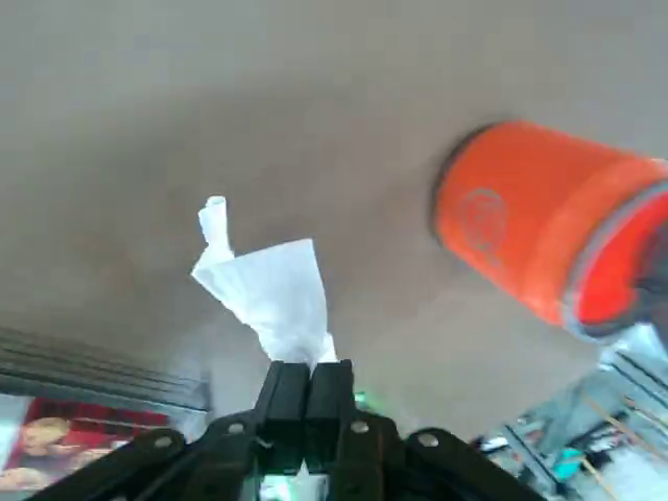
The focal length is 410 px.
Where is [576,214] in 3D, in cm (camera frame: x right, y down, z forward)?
(20.0, -3.4, 33.5)

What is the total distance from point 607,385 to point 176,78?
308.1cm

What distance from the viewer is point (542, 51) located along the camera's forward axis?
0.450 m

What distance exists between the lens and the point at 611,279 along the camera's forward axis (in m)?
0.389

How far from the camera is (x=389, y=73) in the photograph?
1.320 feet

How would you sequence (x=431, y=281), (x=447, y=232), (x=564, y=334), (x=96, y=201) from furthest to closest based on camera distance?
(x=564, y=334) > (x=431, y=281) > (x=447, y=232) > (x=96, y=201)

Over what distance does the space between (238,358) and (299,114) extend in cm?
30.1

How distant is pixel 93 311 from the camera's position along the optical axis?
1.347 ft

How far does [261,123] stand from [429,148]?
0.193 metres

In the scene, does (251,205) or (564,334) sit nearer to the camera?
(251,205)

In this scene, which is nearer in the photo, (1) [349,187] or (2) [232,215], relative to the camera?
(2) [232,215]

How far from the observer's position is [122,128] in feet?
1.131

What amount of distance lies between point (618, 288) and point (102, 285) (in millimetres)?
515

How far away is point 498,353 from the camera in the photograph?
27.32 inches

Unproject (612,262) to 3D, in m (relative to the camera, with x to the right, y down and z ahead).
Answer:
(0.260, 0.007, 0.379)

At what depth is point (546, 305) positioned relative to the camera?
0.373 metres

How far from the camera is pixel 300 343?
15.2cm

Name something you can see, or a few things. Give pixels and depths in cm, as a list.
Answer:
- white tissue [275, 296]: 15.6 cm
